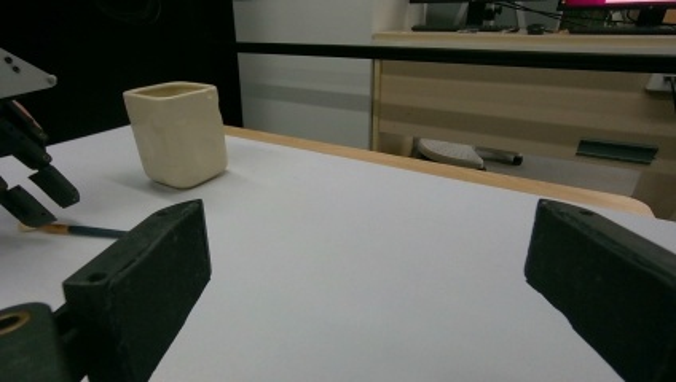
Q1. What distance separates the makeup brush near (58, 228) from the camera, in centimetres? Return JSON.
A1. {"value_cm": 32.0}

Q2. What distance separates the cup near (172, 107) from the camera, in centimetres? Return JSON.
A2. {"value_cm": 35.3}

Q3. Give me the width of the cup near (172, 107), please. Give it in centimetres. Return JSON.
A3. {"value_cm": 9.6}

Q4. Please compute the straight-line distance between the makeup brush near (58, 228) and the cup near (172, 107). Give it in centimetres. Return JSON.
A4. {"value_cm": 15.5}

